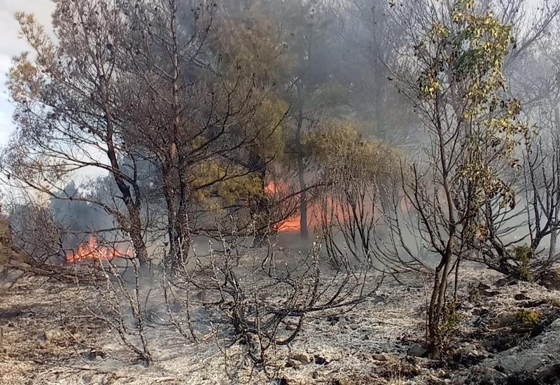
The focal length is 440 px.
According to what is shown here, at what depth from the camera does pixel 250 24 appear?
13.3 metres

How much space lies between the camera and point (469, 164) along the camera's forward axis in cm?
450

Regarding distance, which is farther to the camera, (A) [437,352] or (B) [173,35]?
(B) [173,35]

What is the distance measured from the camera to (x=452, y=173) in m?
7.18

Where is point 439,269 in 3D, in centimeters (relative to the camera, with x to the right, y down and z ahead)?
(173, 83, 473)

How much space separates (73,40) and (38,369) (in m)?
6.43

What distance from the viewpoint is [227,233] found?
8.85 meters

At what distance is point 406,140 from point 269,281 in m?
8.06

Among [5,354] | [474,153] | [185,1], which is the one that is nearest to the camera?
[474,153]

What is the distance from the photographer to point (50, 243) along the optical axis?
881cm

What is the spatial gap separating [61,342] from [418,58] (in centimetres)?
597

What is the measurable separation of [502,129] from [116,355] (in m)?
5.17

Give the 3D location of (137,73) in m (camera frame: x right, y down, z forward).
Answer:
(-2.86, -2.40, 8.81)

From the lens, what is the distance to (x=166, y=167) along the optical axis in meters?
8.98

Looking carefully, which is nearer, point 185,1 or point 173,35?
point 173,35

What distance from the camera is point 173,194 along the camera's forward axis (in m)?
8.86

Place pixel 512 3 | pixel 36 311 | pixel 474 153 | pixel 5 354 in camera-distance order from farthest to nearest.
1. pixel 512 3
2. pixel 36 311
3. pixel 5 354
4. pixel 474 153

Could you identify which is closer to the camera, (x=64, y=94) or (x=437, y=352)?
(x=437, y=352)

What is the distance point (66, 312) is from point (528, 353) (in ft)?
23.5

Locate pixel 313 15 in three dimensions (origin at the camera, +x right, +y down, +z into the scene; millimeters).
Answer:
(1203, -6262, 15547)

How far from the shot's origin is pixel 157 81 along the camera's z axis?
29.9ft

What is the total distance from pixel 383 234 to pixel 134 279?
303 inches

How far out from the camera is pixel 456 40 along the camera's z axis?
14.9ft
